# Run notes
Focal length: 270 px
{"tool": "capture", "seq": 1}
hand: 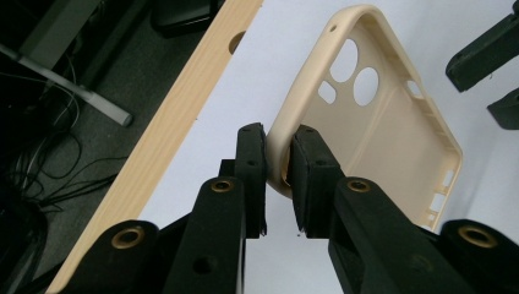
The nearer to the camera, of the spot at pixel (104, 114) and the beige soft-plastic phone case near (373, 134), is the beige soft-plastic phone case near (373, 134).
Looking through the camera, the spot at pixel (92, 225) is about 41.4 cm away.
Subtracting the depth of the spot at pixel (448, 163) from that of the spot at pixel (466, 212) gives 3.9 cm.
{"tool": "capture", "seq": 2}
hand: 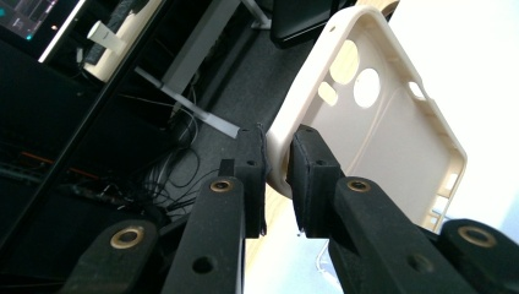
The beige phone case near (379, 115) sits 16.5 cm from the camera.
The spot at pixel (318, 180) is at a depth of 8.0 cm.
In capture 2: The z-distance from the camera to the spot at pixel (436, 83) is 32.7 cm.
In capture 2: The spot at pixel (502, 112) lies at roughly 27.4 cm from the camera.
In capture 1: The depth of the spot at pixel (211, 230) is 6.0 cm.
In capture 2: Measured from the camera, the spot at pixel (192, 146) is 169.4 cm away.
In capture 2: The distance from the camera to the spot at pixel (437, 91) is 32.3 cm.
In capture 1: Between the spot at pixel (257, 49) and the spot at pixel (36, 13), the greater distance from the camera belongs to the spot at pixel (36, 13).
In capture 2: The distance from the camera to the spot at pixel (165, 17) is 85.7 cm.
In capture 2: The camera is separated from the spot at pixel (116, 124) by 140.5 cm.
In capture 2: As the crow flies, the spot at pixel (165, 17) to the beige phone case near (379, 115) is 88.4 cm.
